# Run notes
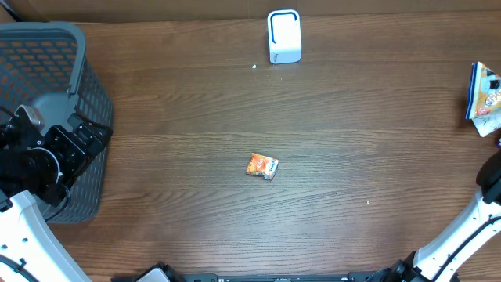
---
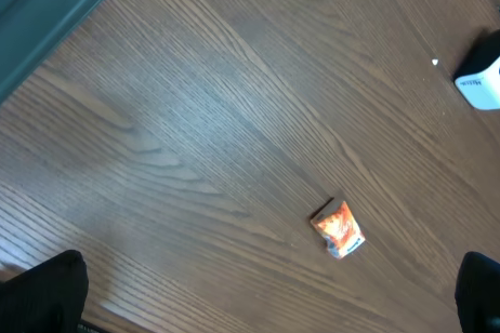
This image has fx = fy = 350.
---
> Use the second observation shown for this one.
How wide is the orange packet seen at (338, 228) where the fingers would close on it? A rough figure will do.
0.05 metres.
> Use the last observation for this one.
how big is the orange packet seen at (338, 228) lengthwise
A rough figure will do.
0.08 metres.
